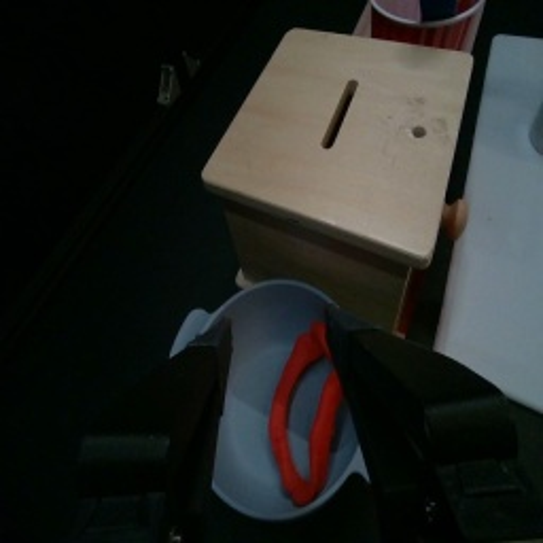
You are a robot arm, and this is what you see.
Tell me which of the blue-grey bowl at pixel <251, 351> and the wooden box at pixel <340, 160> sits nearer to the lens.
The wooden box

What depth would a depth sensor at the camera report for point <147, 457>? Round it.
7 centimetres

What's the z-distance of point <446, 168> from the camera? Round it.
21 centimetres

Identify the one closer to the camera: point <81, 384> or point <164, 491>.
Point <164, 491>

